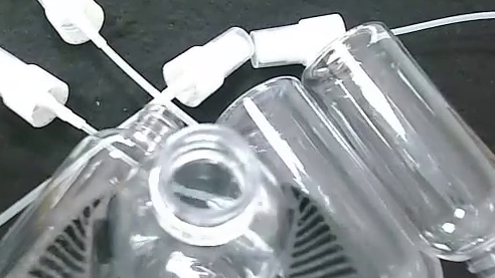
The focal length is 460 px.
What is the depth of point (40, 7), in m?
0.232
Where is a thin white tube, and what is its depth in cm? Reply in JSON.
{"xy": [492, 14], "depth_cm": 23.3}
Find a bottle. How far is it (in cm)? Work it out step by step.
Position in the image: (373, 91)
Endpoints: (390, 192), (471, 134)
Size in pixels = √((471 − 390)² + (192 − 134)²) = 100 px
Real size ≈ 3.4 cm
Depth = focal length × real size ÷ size in pixels = 460 × 3.4 ÷ 100 = 15.6 cm
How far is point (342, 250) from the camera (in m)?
0.104
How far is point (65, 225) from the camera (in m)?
0.113
